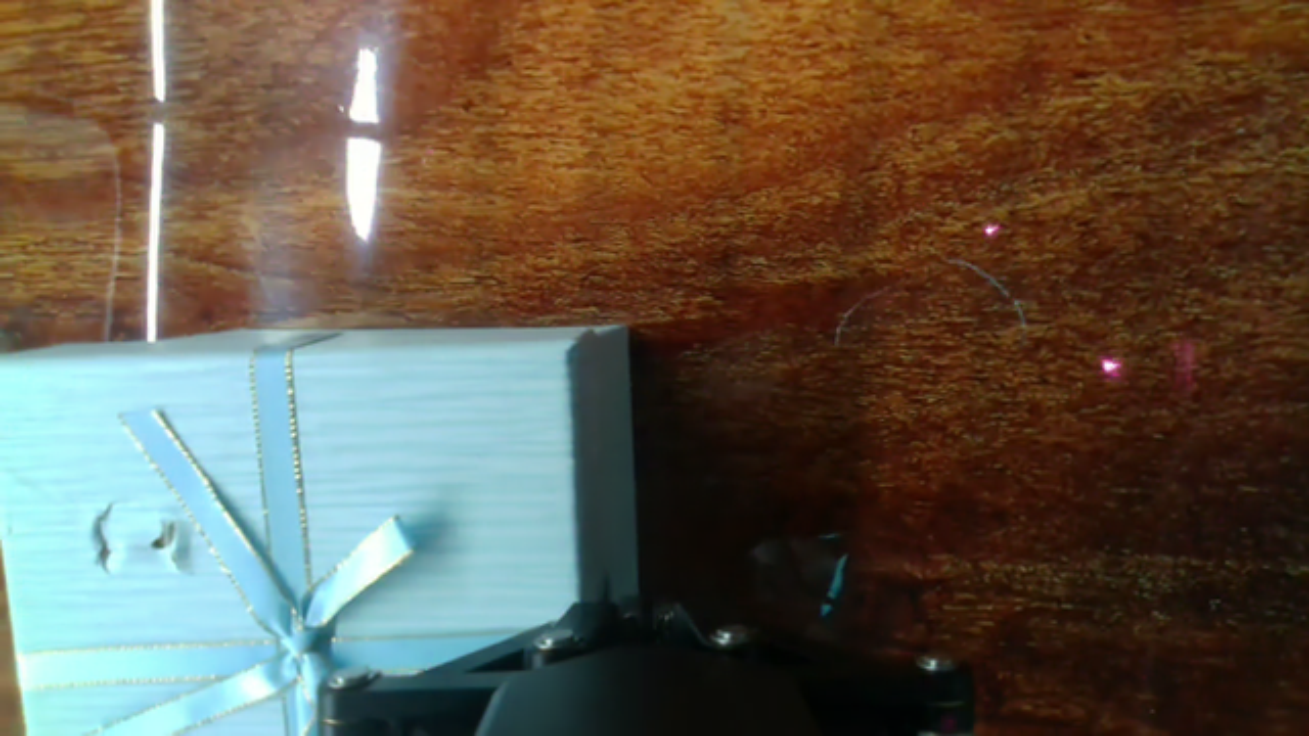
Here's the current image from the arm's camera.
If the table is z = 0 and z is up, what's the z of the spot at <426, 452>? 8.2 cm
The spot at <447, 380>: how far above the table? 8.0 cm
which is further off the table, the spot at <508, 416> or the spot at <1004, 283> The spot at <508, 416>
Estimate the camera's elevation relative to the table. 27.8 cm
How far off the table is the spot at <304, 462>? 8.9 cm
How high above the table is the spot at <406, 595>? 8.5 cm
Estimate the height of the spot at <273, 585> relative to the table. 9.3 cm
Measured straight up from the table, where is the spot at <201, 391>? 9.3 cm
